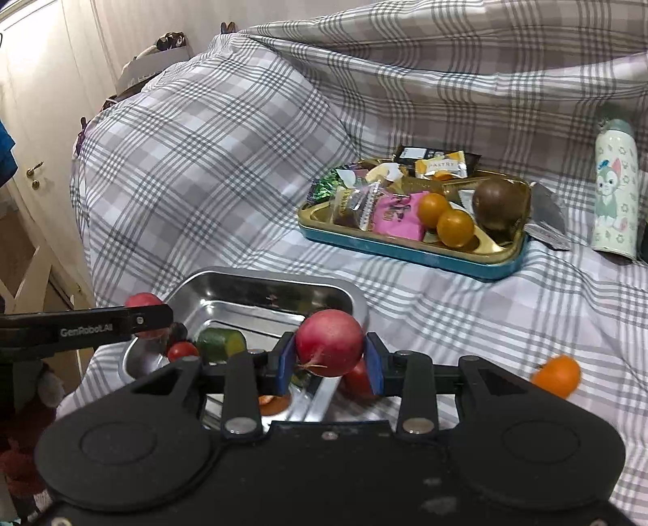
Judging by depth only, is the spot at (315, 265) nearer to the viewer than the spot at (248, 132)?
yes
Judging by depth only, is the spot at (183, 448) nearer to the viewer than the spot at (285, 146)?
yes
Judging by depth only, is the spot at (291, 228) nearer to the viewer than the spot at (141, 346)?
no
Is distance camera to the spot at (486, 341) smaller than 20 inches?
yes
distance the spot at (141, 346) and the spot at (183, 448)
Use a full sentence.
The direct distance between the spot at (141, 346) and the spot at (183, 448) works out to 12.8 inches.
how far between the spot at (486, 341) and the spot at (248, 132)
Use a full sentence.
The 3D distance between the spot at (486, 341) and the spot at (248, 132) comes to 17.2 inches.
